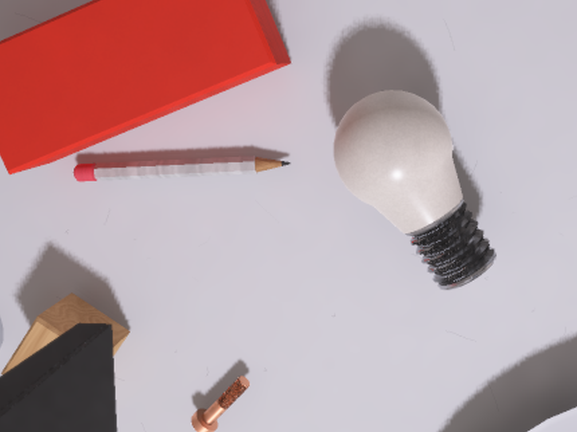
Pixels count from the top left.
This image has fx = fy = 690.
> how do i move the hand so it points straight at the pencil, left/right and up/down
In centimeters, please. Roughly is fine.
Shift 9 cm left and 2 cm up.
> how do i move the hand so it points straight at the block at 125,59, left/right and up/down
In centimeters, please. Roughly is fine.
Shift 10 cm left and 6 cm up.
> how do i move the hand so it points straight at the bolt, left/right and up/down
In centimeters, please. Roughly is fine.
Shift 8 cm left and 8 cm down.
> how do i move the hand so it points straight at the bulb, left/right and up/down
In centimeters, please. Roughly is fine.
Shift 0 cm right and 2 cm up.
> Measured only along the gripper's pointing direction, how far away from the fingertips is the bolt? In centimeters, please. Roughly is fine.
Looks like 15 cm.
